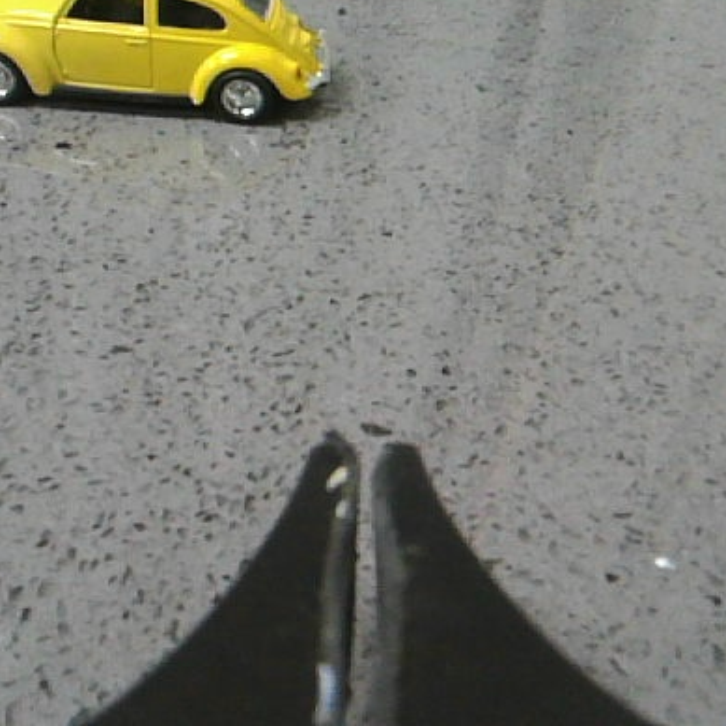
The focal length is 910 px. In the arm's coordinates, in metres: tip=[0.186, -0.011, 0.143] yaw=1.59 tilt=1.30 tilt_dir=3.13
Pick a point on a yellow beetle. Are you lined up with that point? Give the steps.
Yellow beetle: pixel (159, 15)
Spot straight below the gripper: (349, 685)
Gap right in the image ≈ -0.053 m
Gap up in the image ≈ 0.168 m
Image right, in the arm's axes = (cos(yaw), sin(yaw)) = (cos(1.59), sin(1.59)) = (-0.019, 1.000)
Image up, in the arm's axes = (-sin(yaw), cos(yaw)) = (-1.000, -0.019)
Move = gap right · image right + gap up · image up = -0.053 · (-0.019, 1.000) + 0.168 · (-1.000, -0.019) = (-0.167, -0.056) m
New position = tip + move = (0.186, -0.011) + (-0.167, -0.056) = (0.019, -0.067) m
Distance to move = √((-0.167)² + (-0.056)²) = 0.176 m
Lined up (within 0.02 m)? 0.176 ≥ 0.02, so no
